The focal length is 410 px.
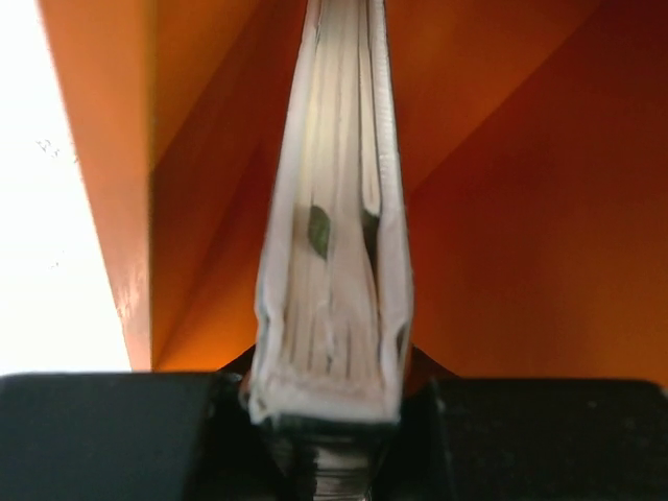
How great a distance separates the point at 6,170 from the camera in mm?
271

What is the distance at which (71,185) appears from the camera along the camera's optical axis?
28.4 centimetres

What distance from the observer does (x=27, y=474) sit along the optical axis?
0.098ft

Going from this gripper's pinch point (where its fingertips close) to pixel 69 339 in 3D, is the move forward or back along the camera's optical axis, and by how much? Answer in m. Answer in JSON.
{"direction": "forward", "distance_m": 0.095}

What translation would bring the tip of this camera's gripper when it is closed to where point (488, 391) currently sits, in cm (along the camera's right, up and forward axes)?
(1.4, 0.7, -11.6)

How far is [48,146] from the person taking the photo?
0.949ft

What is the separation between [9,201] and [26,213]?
0.042 feet

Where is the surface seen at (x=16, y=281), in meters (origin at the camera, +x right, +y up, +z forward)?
(-0.198, -0.018, 0.246)

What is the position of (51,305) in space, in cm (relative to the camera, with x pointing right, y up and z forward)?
(-17.7, -3.2, 24.8)

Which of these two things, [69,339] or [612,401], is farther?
[69,339]

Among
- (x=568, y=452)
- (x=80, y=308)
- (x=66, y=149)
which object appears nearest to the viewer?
(x=568, y=452)

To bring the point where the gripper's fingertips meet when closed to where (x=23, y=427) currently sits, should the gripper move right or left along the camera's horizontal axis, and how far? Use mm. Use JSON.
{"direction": "left", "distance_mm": 24}

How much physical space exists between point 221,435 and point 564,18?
28.5cm

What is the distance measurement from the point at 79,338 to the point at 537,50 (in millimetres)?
330

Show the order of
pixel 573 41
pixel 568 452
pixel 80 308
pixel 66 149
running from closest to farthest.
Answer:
pixel 568 452
pixel 573 41
pixel 80 308
pixel 66 149

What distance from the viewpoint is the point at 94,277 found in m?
0.264

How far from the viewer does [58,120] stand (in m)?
0.301

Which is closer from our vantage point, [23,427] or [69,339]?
[23,427]

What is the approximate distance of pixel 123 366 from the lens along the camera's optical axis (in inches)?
9.81

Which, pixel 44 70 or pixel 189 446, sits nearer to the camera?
pixel 189 446

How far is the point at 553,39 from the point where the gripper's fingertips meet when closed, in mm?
214

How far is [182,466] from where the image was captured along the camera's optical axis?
0.098ft

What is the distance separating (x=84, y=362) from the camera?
0.242 meters

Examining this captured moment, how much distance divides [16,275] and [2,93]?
144mm

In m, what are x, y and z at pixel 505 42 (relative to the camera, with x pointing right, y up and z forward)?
(0.102, 0.130, 0.250)

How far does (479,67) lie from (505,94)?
0.026m
